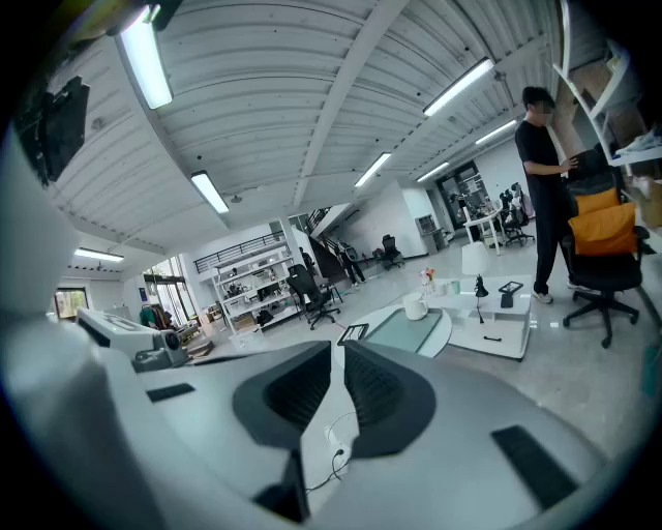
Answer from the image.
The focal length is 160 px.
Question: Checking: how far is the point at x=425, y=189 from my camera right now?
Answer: 486.4 centimeters

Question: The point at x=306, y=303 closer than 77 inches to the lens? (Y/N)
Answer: N

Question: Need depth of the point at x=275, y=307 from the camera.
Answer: 409.4 centimeters

